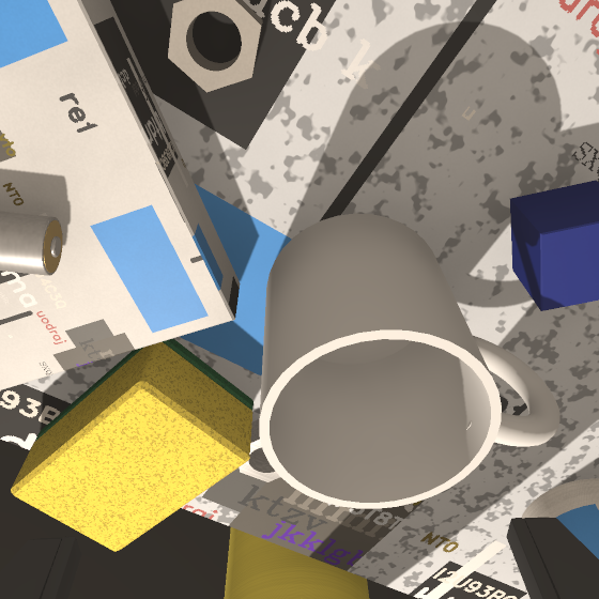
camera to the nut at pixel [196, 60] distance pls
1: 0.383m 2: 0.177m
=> 2
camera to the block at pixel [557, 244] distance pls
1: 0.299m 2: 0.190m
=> 2
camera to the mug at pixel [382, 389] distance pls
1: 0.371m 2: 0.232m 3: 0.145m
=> 2
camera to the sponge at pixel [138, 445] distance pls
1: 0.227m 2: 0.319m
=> 1
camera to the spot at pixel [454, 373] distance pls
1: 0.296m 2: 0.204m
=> 2
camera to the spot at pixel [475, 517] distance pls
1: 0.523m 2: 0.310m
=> 2
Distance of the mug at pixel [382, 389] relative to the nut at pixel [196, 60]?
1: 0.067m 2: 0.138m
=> 2
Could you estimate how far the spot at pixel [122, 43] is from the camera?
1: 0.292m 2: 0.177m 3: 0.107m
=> 2
